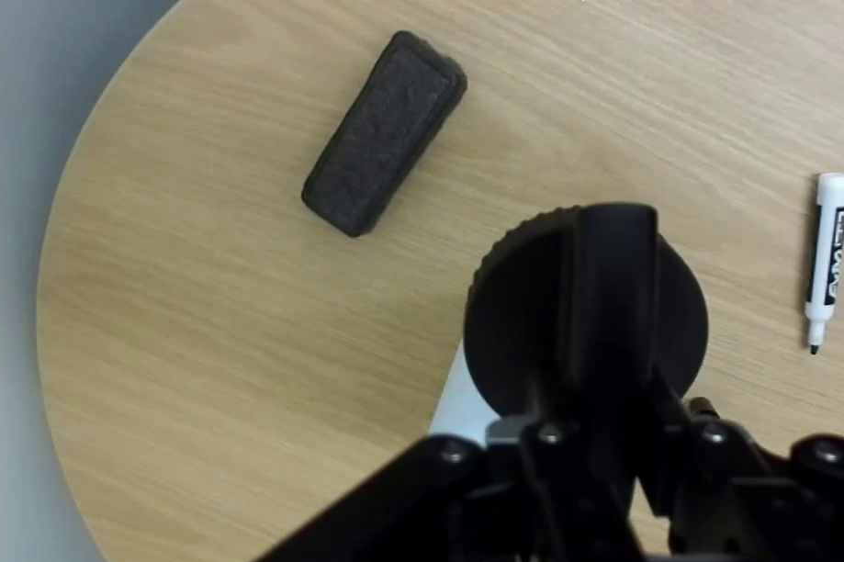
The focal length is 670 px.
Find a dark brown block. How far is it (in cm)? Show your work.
Pixel: (385, 133)
Edges: (326, 220), (437, 51)
Apparent span = √((437 - 326)² + (220 - 51)²) = 202 px
Physical span ≈ 12.5 cm
Distance from the camera = focal length × physical span / apparent span = 670 × 12.5 / 202 = 41.5 cm
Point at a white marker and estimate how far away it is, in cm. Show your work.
Pixel: (827, 248)
Edges: (814, 353), (835, 173)
Apparent span = √((835 - 814)² + (353 - 173)²) = 181 px
Physical span ≈ 11.9 cm
Distance from the camera = focal length × physical span / apparent span = 670 × 11.9 / 181 = 44.0 cm
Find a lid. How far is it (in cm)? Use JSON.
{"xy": [509, 320], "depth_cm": 18.4}
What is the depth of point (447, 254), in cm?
46.7
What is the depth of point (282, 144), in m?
0.453
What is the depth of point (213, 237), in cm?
48.3
